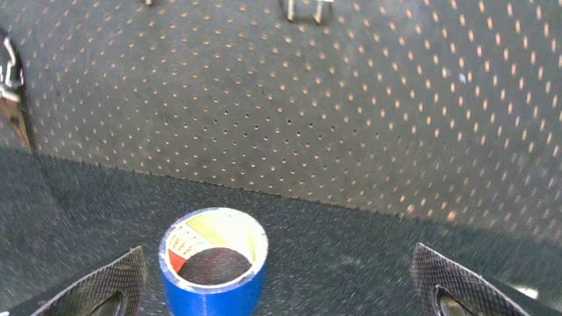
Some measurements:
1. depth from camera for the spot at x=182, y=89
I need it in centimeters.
34.1 cm
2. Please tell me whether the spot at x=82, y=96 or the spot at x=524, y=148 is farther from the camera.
The spot at x=82, y=96
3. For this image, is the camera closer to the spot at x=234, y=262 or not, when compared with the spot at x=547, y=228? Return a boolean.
True
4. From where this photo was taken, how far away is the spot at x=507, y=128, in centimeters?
30.3 cm
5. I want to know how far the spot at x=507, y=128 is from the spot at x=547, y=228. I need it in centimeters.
14.8 cm
